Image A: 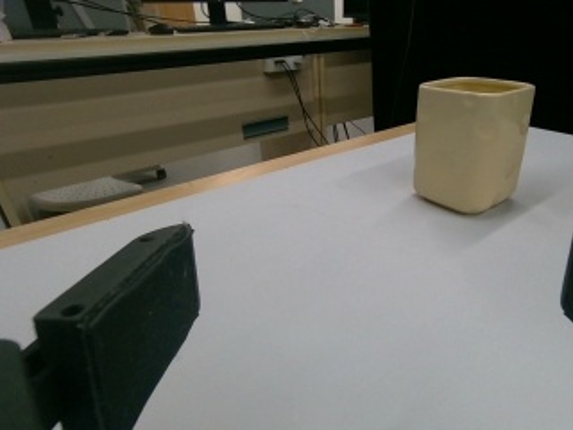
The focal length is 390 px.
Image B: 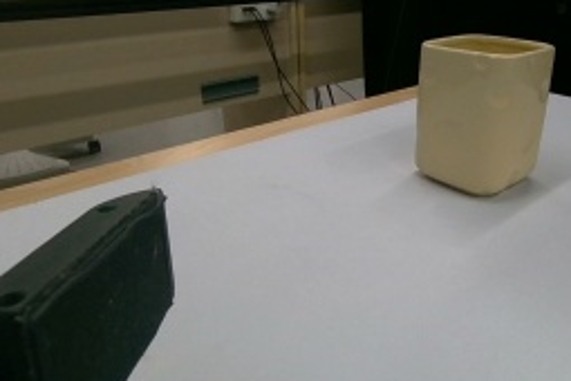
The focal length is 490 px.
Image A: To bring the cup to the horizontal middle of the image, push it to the left.
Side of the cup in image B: right.
